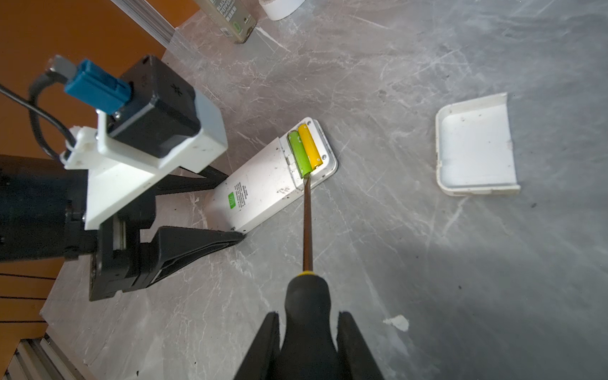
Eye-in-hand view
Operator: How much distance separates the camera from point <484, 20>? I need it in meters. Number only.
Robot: 0.17
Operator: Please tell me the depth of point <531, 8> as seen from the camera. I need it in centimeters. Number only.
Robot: 15
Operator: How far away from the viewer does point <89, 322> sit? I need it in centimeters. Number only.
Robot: 34
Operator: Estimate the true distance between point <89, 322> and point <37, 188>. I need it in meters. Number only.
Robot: 0.30
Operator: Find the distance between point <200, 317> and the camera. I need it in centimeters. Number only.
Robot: 22
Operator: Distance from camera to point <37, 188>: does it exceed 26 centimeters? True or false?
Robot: false
